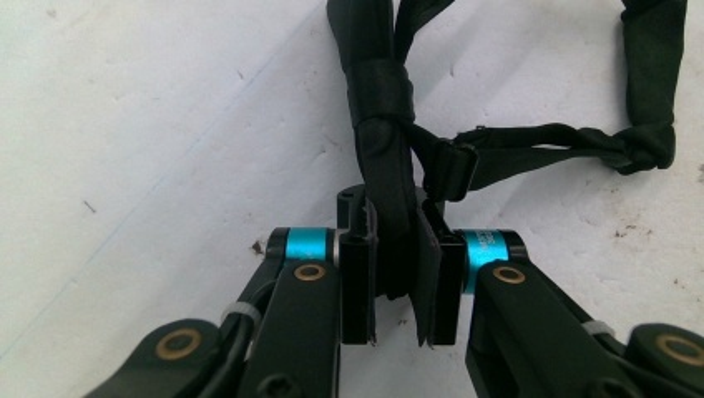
Prompt: Work out how far pixel (626, 241) is from the camera's viewpoint. I need it in inches. A rough figure will do. Number only.
Response: 4

Prompt: At which pixel can you see a strap, and how far away, in inches?
Response: (386, 150), 3 inches

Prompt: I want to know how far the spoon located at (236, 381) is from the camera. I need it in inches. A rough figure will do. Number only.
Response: no spoon in this image

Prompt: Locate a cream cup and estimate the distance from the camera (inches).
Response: not in frame

